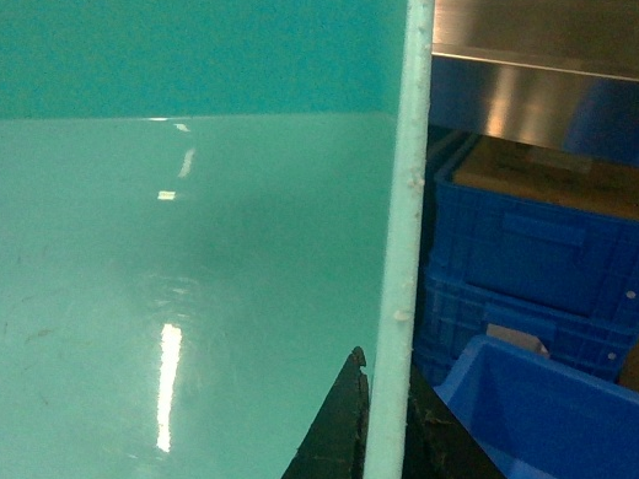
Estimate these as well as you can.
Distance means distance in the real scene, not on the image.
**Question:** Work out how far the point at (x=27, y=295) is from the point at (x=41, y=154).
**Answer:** 6.1 cm.

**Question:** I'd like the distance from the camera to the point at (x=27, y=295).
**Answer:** 18.7 cm.

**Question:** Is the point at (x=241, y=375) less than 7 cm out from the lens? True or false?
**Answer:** False.

